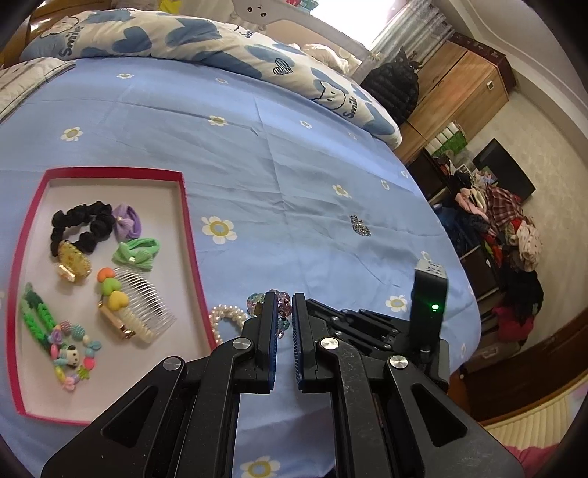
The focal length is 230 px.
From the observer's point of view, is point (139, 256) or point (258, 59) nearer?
point (139, 256)

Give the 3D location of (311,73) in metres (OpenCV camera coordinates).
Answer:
(0.123, -0.741, 0.795)

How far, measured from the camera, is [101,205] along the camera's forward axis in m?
0.20

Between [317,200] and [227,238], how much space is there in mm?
222

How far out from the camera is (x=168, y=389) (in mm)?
51

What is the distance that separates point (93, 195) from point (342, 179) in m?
0.54

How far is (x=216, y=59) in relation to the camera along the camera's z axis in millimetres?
593

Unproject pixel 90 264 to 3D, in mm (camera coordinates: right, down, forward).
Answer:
(-189, 22, 160)

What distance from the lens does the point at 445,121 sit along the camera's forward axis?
1517mm

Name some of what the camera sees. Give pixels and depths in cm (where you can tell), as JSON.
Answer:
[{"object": "pastel beaded bracelet", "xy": [281, 307]}, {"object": "red tray", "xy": [188, 235], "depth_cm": 23.4}, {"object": "quilt", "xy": [184, 40]}, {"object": "clear comb", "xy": [143, 298]}, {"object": "black scrunchie", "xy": [82, 227]}]

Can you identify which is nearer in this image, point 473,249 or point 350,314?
point 350,314

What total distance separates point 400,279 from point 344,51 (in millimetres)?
1661

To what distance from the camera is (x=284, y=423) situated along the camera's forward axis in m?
0.17

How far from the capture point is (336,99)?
857 millimetres

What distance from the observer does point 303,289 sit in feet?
0.98

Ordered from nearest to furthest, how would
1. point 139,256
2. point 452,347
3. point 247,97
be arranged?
point 139,256
point 452,347
point 247,97

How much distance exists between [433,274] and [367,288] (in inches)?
9.26

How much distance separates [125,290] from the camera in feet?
0.54
